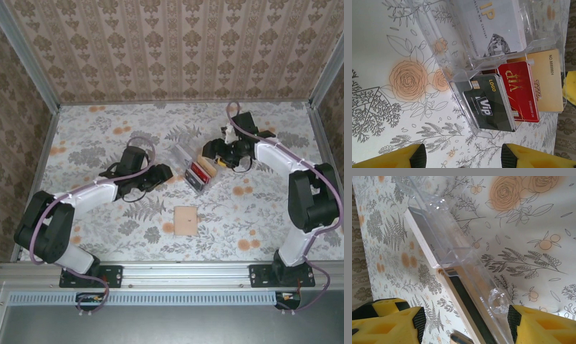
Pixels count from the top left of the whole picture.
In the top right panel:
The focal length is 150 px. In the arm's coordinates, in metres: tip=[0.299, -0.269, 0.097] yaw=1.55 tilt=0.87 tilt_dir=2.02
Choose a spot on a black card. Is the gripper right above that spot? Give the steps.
Black card: pixel (490, 104)
Spot straight below the gripper: (403, 124)
Offset right in the image: about 0.090 m
Offset up in the image: about 0.013 m
Image right, in the arm's axes = (cos(yaw), sin(yaw)) = (cos(1.55), sin(1.55)) = (0.021, 1.000)
Image up, in the arm's axes = (-sin(yaw), cos(yaw)) = (-1.000, 0.021)
Move = offset right * image right + offset up * image up = 0.090 * (0.021, 1.000) + 0.013 * (-1.000, 0.021) = (-0.011, 0.090) m
Goal = tip + move = (0.299, -0.269) + (-0.011, 0.090) = (0.288, -0.179) m
Length of the move = sqrt((-0.011)^2 + 0.090^2) = 0.091 m
Lined up (within 0.02 m)? 0.091 >= 0.02, so no
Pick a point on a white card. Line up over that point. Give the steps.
White card: pixel (490, 27)
Spot straight below the gripper: (403, 124)
Offset right in the image: about 0.069 m
Offset up in the image: about 0.093 m
Image right, in the arm's axes = (cos(yaw), sin(yaw)) = (cos(1.55), sin(1.55)) = (0.021, 1.000)
Image up, in the arm's axes = (-sin(yaw), cos(yaw)) = (-1.000, 0.021)
Move = offset right * image right + offset up * image up = 0.069 * (0.021, 1.000) + 0.093 * (-1.000, 0.021) = (-0.092, 0.071) m
Goal = tip + move = (0.299, -0.269) + (-0.092, 0.071) = (0.207, -0.198) m
Length of the move = sqrt((-0.092)^2 + 0.071^2) = 0.116 m
Lined up to begin with (within 0.02 m)? 0.116 >= 0.02, so no
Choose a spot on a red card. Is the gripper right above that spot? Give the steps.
Red card: pixel (520, 92)
Spot straight below the gripper: (403, 124)
Offset right in the image: about 0.114 m
Offset up in the image: about 0.026 m
Image right, in the arm's axes = (cos(yaw), sin(yaw)) = (cos(1.55), sin(1.55)) = (0.021, 1.000)
Image up, in the arm's axes = (-sin(yaw), cos(yaw)) = (-1.000, 0.021)
Move = offset right * image right + offset up * image up = 0.114 * (0.021, 1.000) + 0.026 * (-1.000, 0.021) = (-0.024, 0.115) m
Goal = tip + move = (0.299, -0.269) + (-0.024, 0.115) = (0.275, -0.154) m
Length of the move = sqrt((-0.024)^2 + 0.115^2) = 0.117 m
Lined up (within 0.02 m)? 0.117 >= 0.02, so no
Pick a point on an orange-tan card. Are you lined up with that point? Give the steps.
Orange-tan card: pixel (550, 78)
Spot straight below the gripper: (403, 124)
Offset right in the image: about 0.135 m
Offset up in the image: about 0.042 m
Image right, in the arm's axes = (cos(yaw), sin(yaw)) = (cos(1.55), sin(1.55)) = (0.021, 1.000)
Image up, in the arm's axes = (-sin(yaw), cos(yaw)) = (-1.000, 0.021)
Move = offset right * image right + offset up * image up = 0.135 * (0.021, 1.000) + 0.042 * (-1.000, 0.021) = (-0.039, 0.136) m
Goal = tip + move = (0.299, -0.269) + (-0.039, 0.136) = (0.260, -0.133) m
Length of the move = sqrt((-0.039)^2 + 0.136^2) = 0.141 m
Lined up (within 0.02 m)? 0.141 >= 0.02, so no
